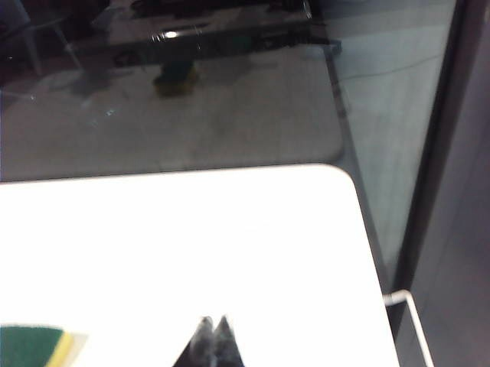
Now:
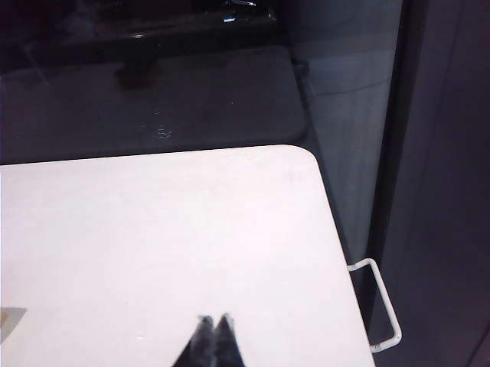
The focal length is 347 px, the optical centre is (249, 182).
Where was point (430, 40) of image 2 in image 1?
[477, 74]
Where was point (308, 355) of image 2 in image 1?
out of view
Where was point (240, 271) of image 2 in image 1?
[282, 307]
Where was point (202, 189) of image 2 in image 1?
[242, 214]
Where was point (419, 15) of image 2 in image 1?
[467, 48]
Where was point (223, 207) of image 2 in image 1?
[264, 235]
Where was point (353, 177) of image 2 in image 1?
[389, 193]
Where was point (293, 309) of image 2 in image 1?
[333, 351]
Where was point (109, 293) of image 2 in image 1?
[163, 323]
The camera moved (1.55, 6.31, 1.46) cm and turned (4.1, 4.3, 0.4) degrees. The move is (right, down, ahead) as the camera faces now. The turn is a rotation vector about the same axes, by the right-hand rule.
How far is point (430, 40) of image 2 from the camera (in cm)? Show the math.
Match in image 1: (477, 74)
Lens distortion: small
Corrected for the turn = (477, 74) rotated by (-4.1, -4.3, -0.4) degrees = (437, 103)
Parallax in y = 103 - 40 = 63 px
Pixels from centre = 103 - 182 = -79 px
Depth = (focal length × move down - pixels from centre × move ahead) / parallax = (347 × 6.31 - (-79) × 1.46) / 63 = (2189.57 - (-115.34)) / 63 = 2304.91 / 63 = 36.6 cm
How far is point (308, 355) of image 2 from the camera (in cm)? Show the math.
Match in image 1: out of view, so can't triangulate
Depth ≈ 24.3 cm
